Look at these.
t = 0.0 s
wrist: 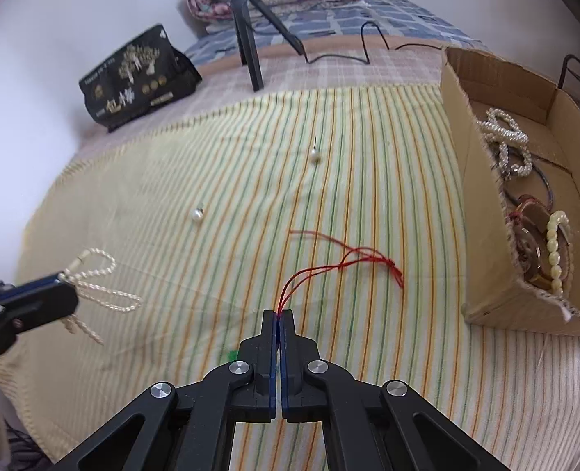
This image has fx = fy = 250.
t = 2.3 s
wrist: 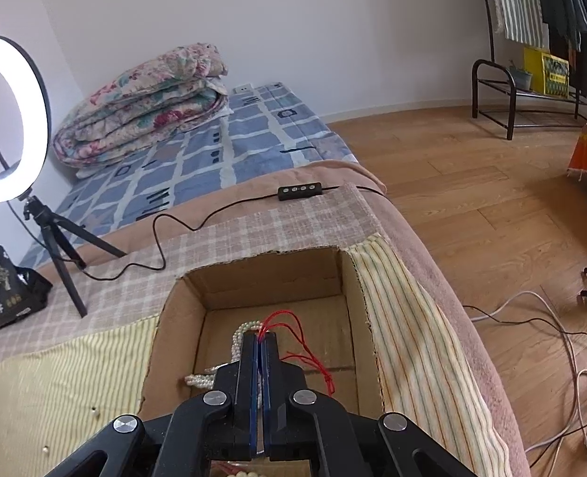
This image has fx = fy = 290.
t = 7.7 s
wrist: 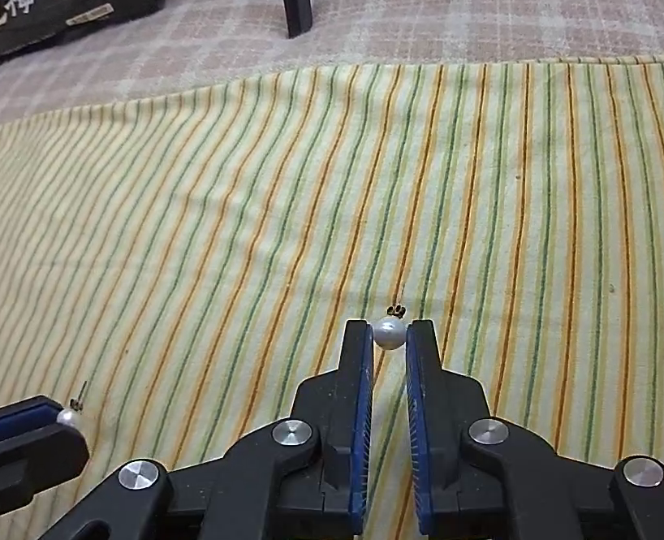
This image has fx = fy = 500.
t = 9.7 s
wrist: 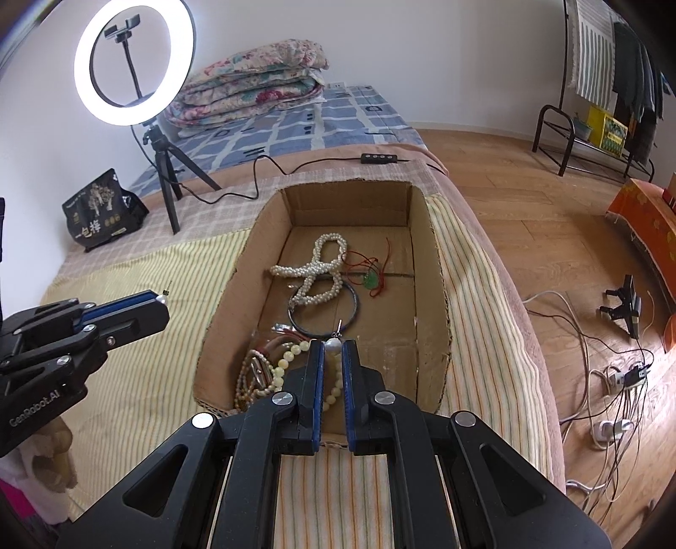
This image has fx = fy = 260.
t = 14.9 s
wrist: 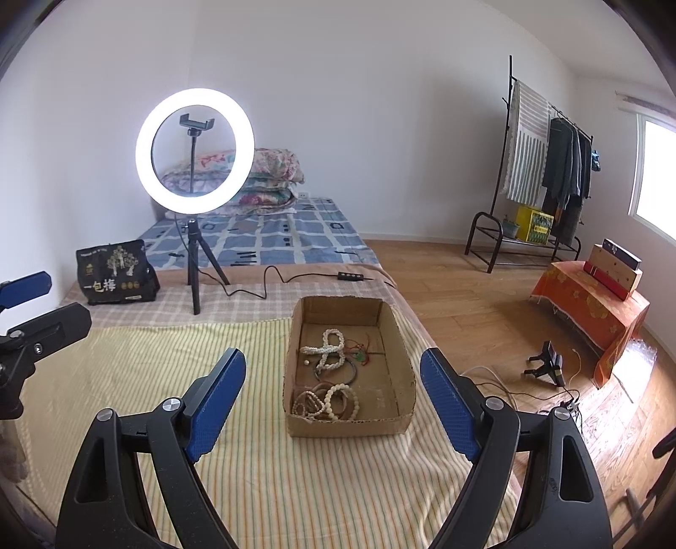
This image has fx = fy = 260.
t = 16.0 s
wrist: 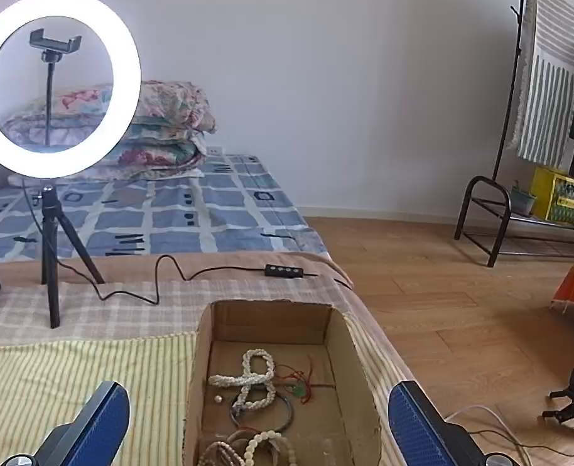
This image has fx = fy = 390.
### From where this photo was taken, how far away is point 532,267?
About 69.2 inches.

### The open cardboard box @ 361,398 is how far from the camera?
About 14.2 inches.

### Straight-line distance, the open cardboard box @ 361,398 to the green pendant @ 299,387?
About 3.5 inches.

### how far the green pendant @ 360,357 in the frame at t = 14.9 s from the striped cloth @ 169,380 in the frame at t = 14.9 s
About 12.9 inches.

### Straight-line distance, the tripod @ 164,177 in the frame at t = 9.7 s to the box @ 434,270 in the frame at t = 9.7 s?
About 17.4 inches.

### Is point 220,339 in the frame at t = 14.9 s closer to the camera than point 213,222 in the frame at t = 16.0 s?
Yes.

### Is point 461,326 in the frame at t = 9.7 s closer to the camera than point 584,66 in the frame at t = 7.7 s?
No.

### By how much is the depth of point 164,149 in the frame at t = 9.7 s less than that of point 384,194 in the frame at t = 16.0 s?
65.9 inches.

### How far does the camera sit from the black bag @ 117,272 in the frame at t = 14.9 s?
About 18.5 inches.

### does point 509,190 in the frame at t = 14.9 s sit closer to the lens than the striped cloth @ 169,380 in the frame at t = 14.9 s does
No.

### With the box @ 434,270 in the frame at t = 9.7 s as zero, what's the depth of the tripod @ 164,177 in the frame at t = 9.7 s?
About 6.3 inches.

